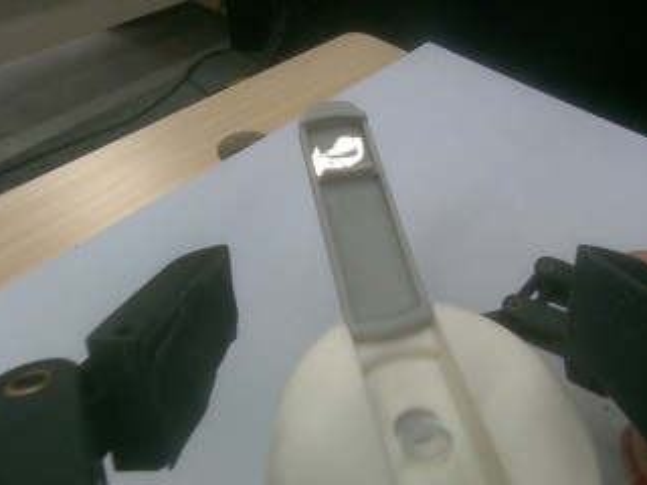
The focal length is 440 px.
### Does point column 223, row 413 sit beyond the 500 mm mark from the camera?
No.

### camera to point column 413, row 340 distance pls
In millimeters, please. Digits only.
123

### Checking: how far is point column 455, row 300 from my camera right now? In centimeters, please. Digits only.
26.4

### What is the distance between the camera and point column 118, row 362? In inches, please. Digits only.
2.6

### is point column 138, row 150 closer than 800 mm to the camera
Yes.

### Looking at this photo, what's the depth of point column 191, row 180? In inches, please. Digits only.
12.7

